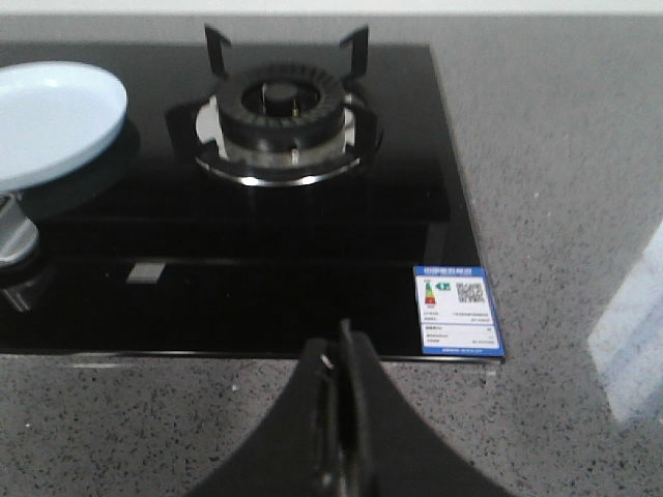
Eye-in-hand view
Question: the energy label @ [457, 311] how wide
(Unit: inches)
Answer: Approx. 1.9 inches.

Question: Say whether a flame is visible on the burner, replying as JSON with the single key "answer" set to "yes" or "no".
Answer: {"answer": "no"}

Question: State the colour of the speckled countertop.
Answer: Grey

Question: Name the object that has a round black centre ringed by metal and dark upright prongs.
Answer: It is a gas stove burner.

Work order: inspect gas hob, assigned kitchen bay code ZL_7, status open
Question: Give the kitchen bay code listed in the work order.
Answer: ZL_7

